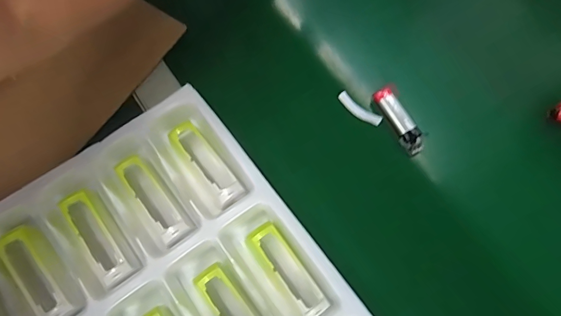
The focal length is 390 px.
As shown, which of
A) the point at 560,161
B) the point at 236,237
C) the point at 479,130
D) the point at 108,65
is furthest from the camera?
the point at 479,130

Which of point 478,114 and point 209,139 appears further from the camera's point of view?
point 478,114

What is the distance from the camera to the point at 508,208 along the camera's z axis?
1.609ft

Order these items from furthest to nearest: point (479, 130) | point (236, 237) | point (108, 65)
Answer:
point (479, 130)
point (108, 65)
point (236, 237)

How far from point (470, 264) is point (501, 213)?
78mm

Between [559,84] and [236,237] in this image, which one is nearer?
[236,237]

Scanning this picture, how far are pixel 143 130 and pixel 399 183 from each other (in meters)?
0.366

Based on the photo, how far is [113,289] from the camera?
29.6 cm

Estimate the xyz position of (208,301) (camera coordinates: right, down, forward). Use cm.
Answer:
(-5.2, 10.5, 28.6)

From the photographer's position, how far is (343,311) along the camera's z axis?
0.294 meters

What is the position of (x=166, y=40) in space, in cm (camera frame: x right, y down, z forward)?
(-11.0, -11.3, 37.7)

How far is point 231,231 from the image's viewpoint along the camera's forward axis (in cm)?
32.6

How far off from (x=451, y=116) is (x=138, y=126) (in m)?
0.431

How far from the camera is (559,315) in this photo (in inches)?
15.62

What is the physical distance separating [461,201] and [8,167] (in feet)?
1.687

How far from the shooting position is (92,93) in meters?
0.358

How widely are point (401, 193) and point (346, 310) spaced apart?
0.292 metres

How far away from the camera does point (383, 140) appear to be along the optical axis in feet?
1.864

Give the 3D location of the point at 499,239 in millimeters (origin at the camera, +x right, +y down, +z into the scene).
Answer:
(269, 100, 480)

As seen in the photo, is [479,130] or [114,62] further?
[479,130]

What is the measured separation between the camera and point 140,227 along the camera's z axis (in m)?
0.310

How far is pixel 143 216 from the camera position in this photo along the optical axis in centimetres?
31.1

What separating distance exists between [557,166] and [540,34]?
16.9 centimetres
